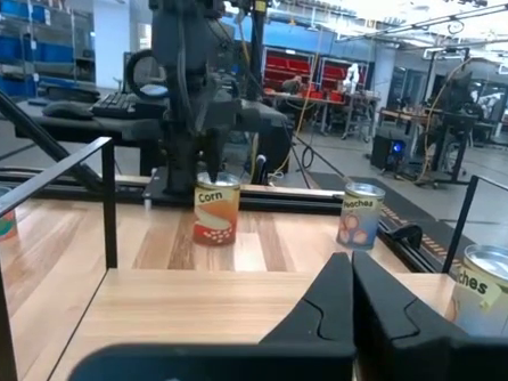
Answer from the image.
If you widened the canvas to add room next to the silver-topped can seen at (358, 218) on the side away from the peach-labelled can seen at (216, 194), which edge would you extend, left or right?
A: right B: left
A: right
Imagine a barrier running down the right edge of the frame. Which would be nearer to it sideways, the peach-labelled can seen at (216, 194) or the silver-topped can seen at (358, 218)?
A: the silver-topped can B: the peach-labelled can
A: the silver-topped can
